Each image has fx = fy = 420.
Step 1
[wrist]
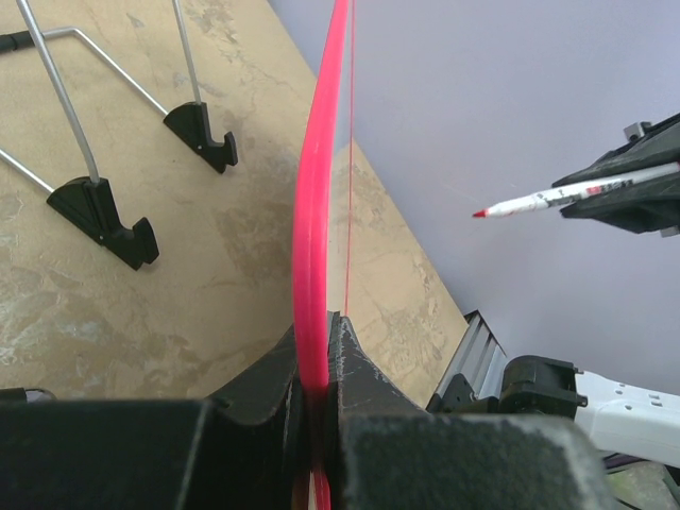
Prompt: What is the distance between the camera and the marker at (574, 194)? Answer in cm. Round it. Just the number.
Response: 23

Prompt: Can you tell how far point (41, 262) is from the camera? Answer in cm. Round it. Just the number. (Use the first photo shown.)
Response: 25

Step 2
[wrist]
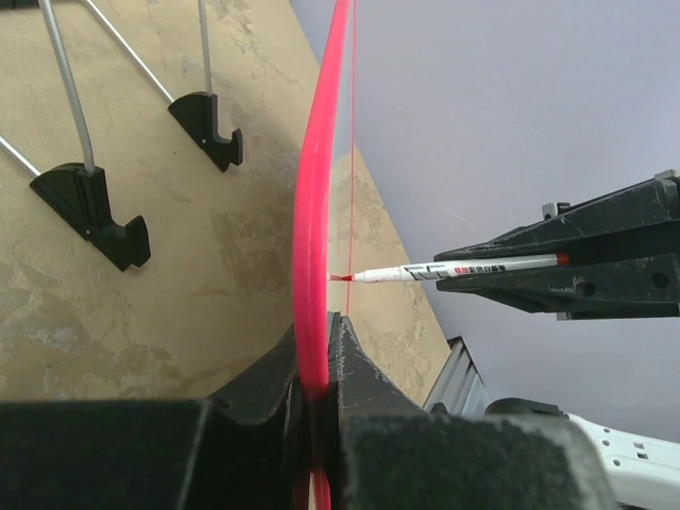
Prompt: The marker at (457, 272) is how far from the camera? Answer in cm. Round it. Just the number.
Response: 24

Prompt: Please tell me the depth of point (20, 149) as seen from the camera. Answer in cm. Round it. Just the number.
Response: 24

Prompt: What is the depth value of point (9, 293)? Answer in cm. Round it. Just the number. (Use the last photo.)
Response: 21

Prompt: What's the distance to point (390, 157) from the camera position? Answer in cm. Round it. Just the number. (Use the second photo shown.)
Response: 71

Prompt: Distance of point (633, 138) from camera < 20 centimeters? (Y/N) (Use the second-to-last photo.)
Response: N

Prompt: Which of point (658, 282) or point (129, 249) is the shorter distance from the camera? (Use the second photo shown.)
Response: point (658, 282)

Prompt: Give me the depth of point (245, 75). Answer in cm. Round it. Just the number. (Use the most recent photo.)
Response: 49

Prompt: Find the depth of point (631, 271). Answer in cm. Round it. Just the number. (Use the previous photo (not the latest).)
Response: 61

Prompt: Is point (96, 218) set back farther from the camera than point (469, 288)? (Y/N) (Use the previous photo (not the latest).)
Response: N

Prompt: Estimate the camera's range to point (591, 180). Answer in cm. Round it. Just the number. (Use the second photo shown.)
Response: 58

